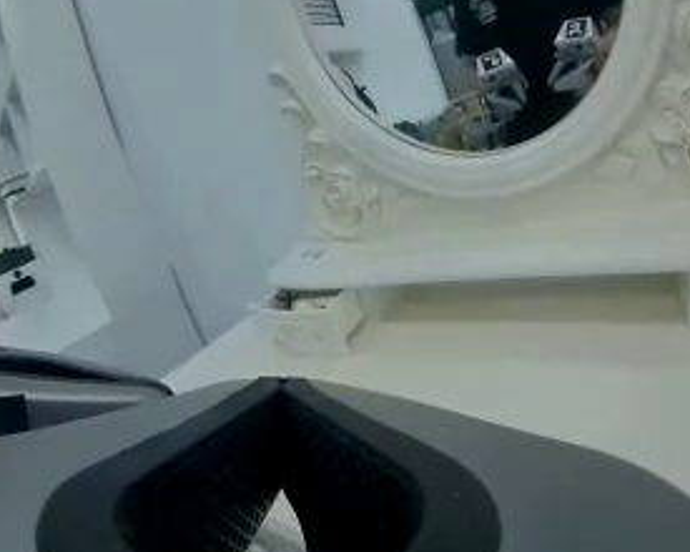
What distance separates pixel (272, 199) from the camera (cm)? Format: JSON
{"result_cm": 76.2}
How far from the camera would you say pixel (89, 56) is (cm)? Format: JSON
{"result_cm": 88.5}
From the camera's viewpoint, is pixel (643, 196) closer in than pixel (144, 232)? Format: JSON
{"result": true}
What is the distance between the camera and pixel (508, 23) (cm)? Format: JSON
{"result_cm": 38.7}
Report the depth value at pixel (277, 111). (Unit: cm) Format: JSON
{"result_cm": 64.4}
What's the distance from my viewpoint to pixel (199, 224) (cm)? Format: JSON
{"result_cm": 95.8}
